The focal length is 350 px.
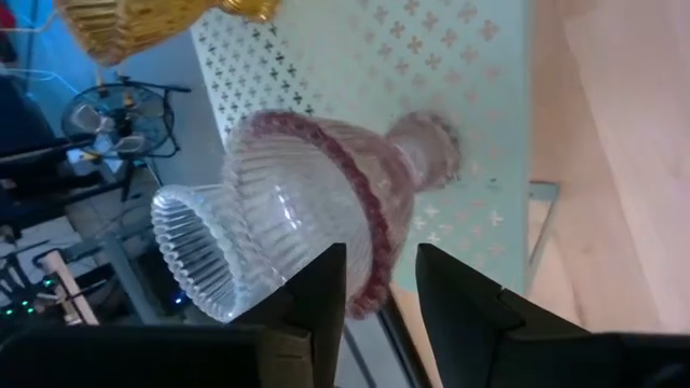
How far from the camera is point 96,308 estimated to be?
2.231 metres

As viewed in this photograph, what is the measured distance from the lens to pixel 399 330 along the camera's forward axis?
0.421 m

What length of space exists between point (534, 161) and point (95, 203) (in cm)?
338.2

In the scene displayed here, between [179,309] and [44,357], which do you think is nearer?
[44,357]

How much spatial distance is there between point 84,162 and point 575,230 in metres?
3.595

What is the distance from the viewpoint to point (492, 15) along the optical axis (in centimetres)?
13.0

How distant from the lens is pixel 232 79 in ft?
0.775

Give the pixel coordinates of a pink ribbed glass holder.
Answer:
[323,205]

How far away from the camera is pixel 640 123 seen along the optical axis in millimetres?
221

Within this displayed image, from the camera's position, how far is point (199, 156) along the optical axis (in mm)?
2189

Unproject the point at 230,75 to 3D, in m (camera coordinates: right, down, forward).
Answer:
(-0.080, -0.083, 0.237)

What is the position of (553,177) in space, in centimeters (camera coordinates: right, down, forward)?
(15.6, -1.5, 26.2)

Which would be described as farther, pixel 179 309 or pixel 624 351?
pixel 179 309

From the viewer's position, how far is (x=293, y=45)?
194mm

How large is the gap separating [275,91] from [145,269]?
2482 mm

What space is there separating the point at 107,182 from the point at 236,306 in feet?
10.879

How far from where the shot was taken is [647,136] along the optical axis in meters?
0.221

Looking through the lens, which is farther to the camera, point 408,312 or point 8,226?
point 8,226
